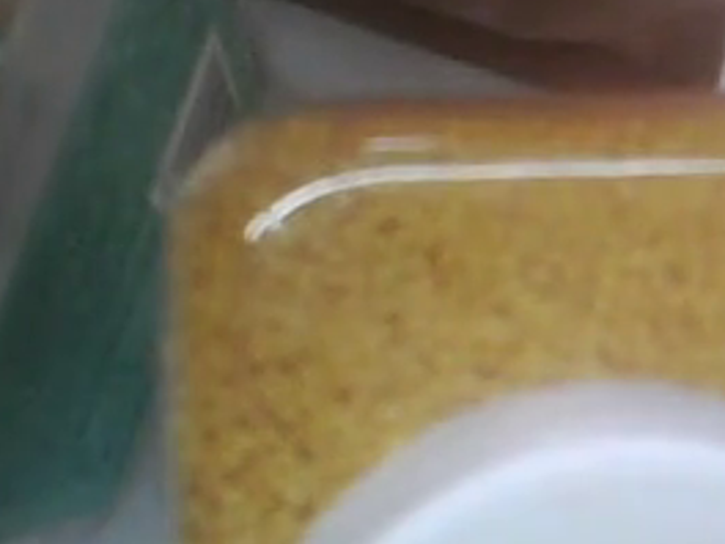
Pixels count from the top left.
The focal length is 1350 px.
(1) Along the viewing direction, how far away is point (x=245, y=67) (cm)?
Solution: about 20.8 cm
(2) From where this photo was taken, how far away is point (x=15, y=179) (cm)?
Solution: about 10.7 cm
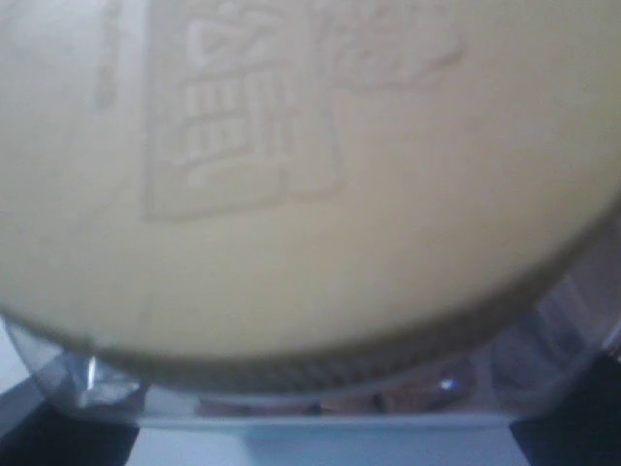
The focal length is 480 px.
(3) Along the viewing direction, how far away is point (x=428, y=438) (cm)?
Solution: about 17.6 cm
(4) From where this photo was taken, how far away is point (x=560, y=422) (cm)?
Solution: about 6.7 cm
